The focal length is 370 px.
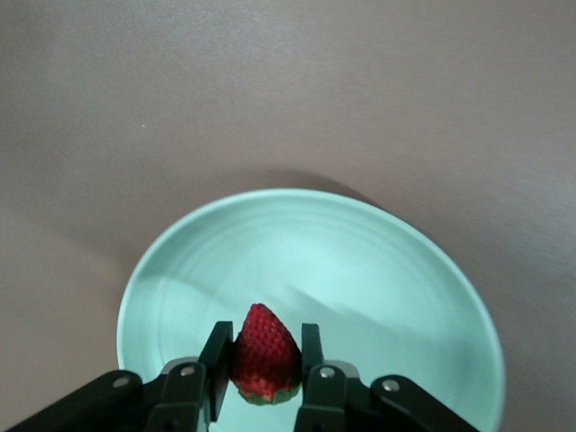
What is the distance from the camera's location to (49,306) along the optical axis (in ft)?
0.767

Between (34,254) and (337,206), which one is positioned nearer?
(337,206)

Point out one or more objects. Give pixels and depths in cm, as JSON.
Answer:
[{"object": "plate", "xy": [173, 263], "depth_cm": 19.4}, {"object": "strawberries", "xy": [264, 353], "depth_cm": 13.5}]

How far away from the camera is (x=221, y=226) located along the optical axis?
0.189m

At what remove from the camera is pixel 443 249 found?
0.184 m

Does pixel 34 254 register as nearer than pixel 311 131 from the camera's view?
No

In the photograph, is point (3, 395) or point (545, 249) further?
point (3, 395)

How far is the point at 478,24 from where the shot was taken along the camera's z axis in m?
0.160

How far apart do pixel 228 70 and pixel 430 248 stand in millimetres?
130

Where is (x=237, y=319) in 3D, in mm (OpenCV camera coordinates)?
(-29, 58, 206)

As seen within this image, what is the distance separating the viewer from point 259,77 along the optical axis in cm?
18.1

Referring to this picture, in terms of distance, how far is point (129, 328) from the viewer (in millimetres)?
199

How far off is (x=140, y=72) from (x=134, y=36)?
0.017 metres

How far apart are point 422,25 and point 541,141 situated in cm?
7.6

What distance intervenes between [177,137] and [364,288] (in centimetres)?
12.7

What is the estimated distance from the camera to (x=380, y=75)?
0.172 meters

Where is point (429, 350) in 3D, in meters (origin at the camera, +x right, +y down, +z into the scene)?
(0.074, 0.071, 0.191)

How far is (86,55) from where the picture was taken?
0.193 m
